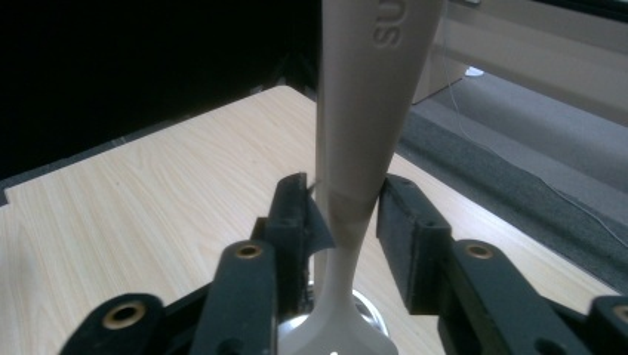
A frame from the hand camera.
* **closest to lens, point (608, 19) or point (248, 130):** point (248, 130)
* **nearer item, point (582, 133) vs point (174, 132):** point (174, 132)
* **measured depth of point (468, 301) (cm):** 6.0
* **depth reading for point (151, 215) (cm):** 45.6
